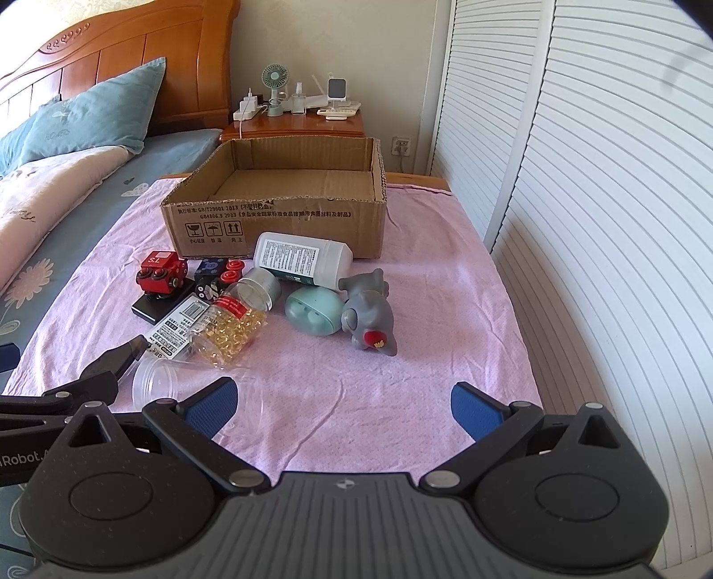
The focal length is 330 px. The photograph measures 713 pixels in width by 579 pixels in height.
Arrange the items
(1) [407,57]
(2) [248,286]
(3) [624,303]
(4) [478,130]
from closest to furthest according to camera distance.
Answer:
(2) [248,286]
(3) [624,303]
(4) [478,130]
(1) [407,57]

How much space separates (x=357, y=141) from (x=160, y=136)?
0.959 m

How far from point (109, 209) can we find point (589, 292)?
3.273ft

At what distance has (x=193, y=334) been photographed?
0.822 feet

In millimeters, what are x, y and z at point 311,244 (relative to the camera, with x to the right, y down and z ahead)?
(-30, -55, 295)

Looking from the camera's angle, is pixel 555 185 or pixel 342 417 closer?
pixel 342 417

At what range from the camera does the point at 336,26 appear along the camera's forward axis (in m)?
0.968

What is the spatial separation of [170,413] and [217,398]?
0.033 meters

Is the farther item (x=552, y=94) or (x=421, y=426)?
(x=552, y=94)

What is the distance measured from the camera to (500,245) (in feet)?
2.314

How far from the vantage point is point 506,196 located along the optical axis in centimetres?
65.7

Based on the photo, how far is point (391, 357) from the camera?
0.285m

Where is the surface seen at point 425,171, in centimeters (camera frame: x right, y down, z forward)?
(36.9, -62.0, 141.2)

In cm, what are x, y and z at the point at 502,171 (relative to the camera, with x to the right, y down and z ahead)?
(40.4, -34.5, 73.5)

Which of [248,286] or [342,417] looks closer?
[342,417]

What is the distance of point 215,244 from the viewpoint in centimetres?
35.8

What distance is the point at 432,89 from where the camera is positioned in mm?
1140

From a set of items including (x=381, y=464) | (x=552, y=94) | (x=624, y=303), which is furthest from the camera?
(x=552, y=94)

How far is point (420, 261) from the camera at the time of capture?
383 millimetres

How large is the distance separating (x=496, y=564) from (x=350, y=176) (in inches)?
21.29

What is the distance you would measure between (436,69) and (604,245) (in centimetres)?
113.2

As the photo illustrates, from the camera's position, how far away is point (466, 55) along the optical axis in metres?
0.830

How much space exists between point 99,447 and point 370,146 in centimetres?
54.6
